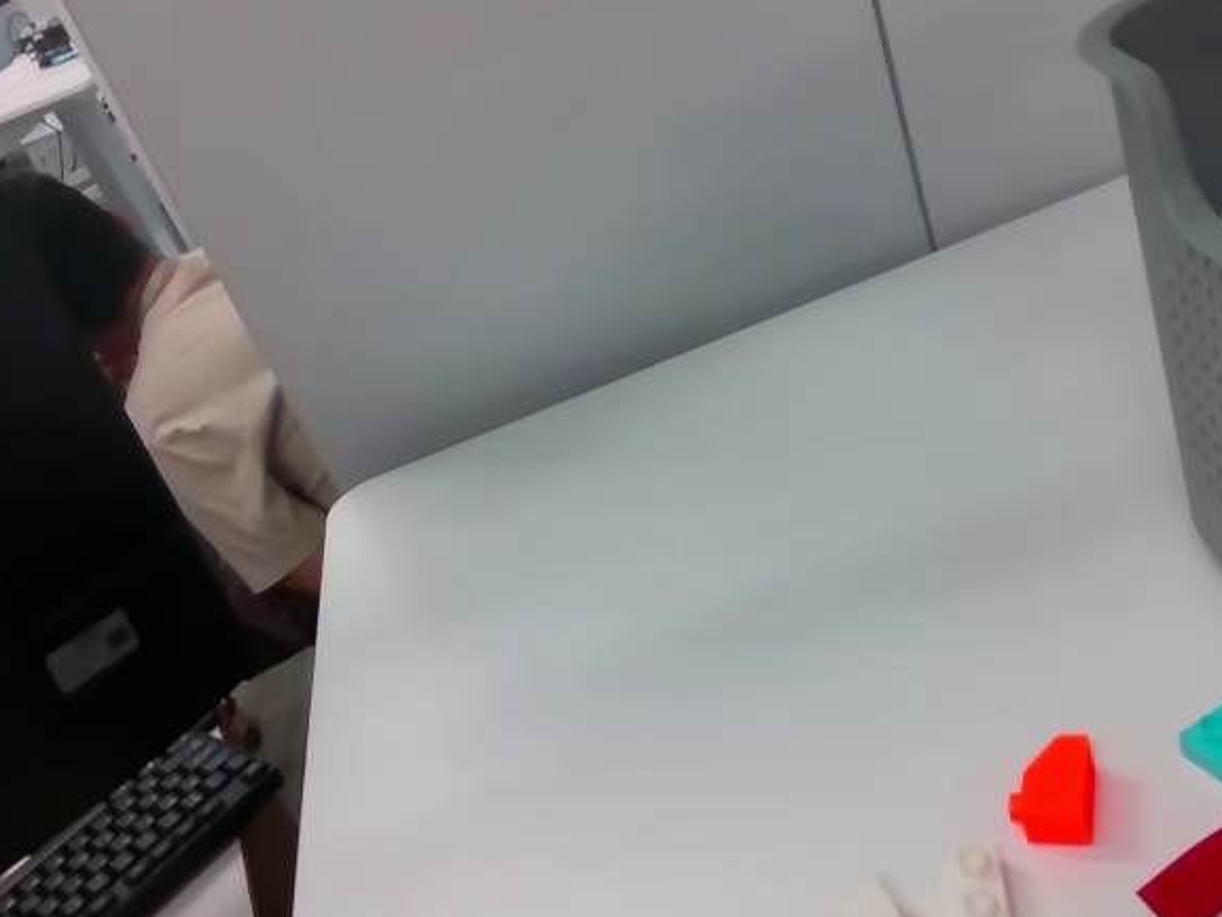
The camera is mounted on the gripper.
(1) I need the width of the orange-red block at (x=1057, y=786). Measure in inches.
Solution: Something like 0.9 in.
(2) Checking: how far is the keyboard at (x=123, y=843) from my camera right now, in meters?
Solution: Somewhere near 0.824 m.
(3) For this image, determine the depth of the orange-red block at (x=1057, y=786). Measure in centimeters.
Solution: Somewhere near 38.6 cm.
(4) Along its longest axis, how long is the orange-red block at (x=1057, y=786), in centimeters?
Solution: I'd guess 3.2 cm.
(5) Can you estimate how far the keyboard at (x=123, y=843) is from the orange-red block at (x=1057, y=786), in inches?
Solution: Just about 25.7 in.
